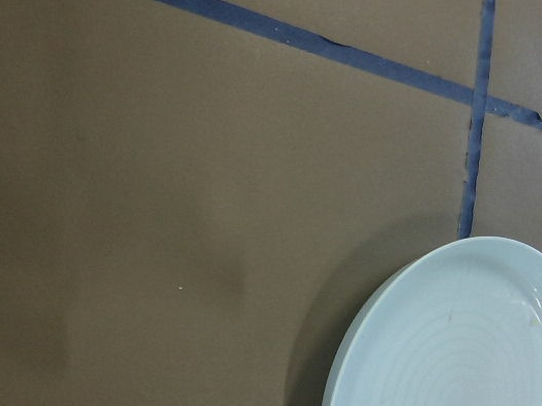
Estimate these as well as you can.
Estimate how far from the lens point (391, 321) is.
about 23.8 centimeters
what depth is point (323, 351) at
about 22.7 centimeters
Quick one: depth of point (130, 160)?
about 19.3 centimeters
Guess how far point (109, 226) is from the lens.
about 18.9 centimeters
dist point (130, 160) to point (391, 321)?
about 14.6 centimeters
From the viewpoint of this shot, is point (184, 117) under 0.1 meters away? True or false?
false
